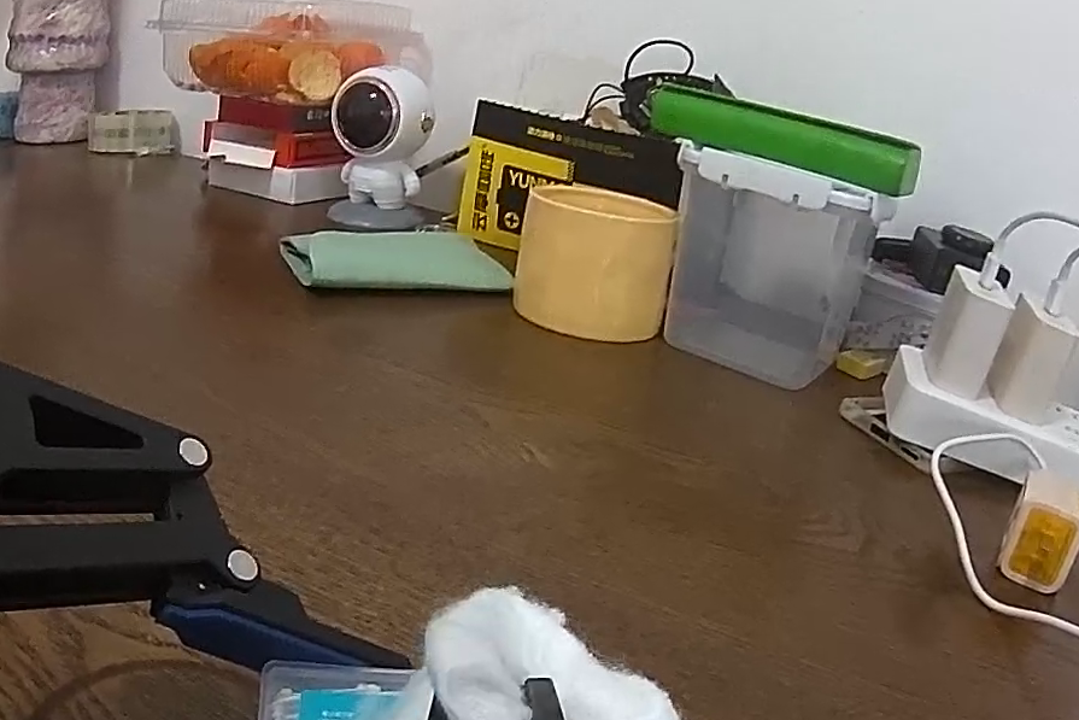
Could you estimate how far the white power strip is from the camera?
The depth is 41.5 centimetres.
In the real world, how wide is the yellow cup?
Just about 9.5 centimetres.
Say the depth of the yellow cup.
I'd estimate 52.5 centimetres.
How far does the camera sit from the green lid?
Somewhere near 44.6 centimetres.
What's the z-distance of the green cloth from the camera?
Looks like 56.0 centimetres.
